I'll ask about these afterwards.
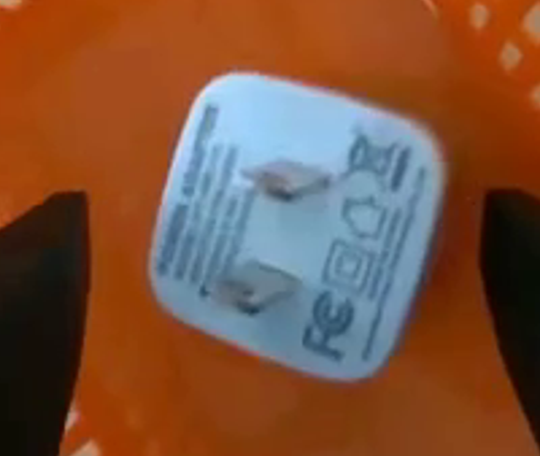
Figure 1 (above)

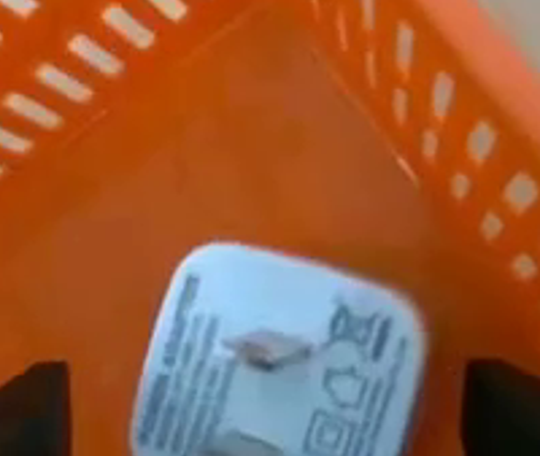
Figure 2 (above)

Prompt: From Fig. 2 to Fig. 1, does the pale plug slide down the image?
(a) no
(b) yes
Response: (a)

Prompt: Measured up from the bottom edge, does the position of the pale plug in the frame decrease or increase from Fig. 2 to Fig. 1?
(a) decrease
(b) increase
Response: (b)

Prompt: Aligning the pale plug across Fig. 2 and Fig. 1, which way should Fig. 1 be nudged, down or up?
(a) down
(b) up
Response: (a)

